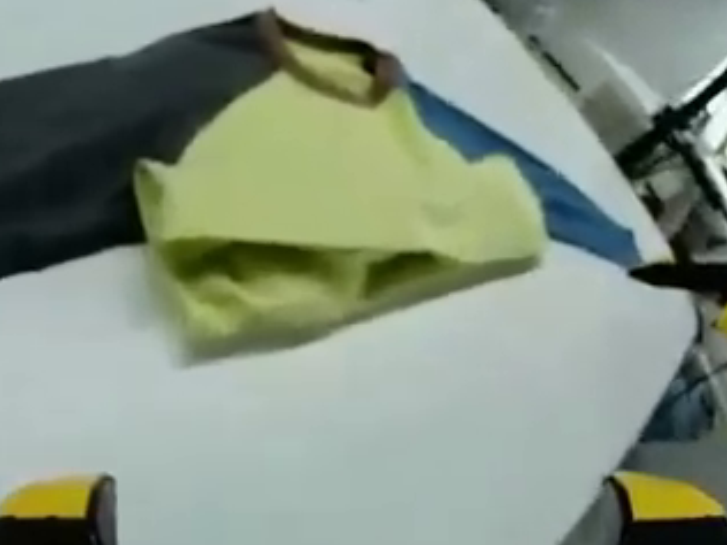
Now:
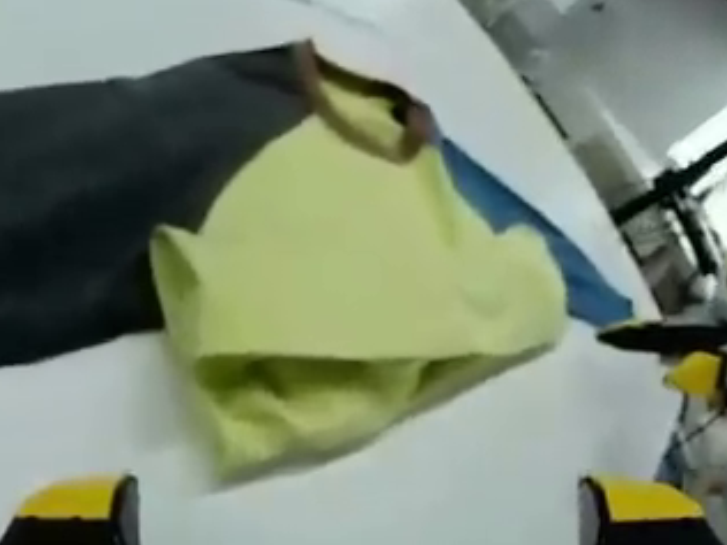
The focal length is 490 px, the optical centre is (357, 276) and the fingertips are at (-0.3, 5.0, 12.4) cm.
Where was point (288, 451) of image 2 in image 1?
[250, 328]
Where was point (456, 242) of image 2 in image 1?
[425, 168]
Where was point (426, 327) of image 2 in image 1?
[375, 225]
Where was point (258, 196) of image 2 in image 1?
[230, 135]
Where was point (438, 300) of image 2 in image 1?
[390, 206]
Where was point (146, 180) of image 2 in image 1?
[128, 130]
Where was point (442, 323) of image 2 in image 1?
[393, 223]
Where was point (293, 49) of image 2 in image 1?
[258, 17]
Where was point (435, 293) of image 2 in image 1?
[388, 201]
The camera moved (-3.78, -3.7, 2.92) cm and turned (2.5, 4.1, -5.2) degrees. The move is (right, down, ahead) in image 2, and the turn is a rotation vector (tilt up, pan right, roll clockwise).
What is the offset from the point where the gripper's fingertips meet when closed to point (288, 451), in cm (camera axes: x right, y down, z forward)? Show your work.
Match in image 1: (250, 328)
Lens distortion: too large to triangulate
Estimated depth ≈ 17.3 cm
Right of the camera ≈ -2.6 cm
Down from the camera ≈ 6.6 cm
Offset = (right, down, depth) − fingertips = (-2.6, 6.6, 17.3) − (-0.3, 5.0, 12.4) = (-2.3, 1.6, 4.9) cm
Between the fingers? no
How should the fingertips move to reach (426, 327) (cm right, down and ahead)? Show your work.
Match in image 1: (375, 225)
Lens distortion: small
Without the rotation = (375, 225) rotated by (-2.5, -4.1, 5.2) degrees = (344, 247)
Disparity in x = 344 − 426 = -82 px
Pixels from centre = 344 − 357 = -13 px
Depth = (focal length × move right − pixels from centre × move ahead) / disparity = (490 × (-3.78) − (-13) × 2.92) / (-82) = (-1852.2 − (-37.96)) / (-82) = -1814.24 / (-82) = 22.1 cm
Right of the camera = (x − centre x) × depth / focal length = (426 − 357) × 22.1 / 490 = 3.1 cm
Down from the camera = (y − centre y) × depth / focal length = (327 − 276) × 22.1 / 490 = 2.3 cm
Offset = (right, down, depth) − fingertips = (3.1, 2.3, 22.1) − (-0.3, 5.0, 12.4) = (3.4, -2.7, 9.7) cm
Between the fingers? no
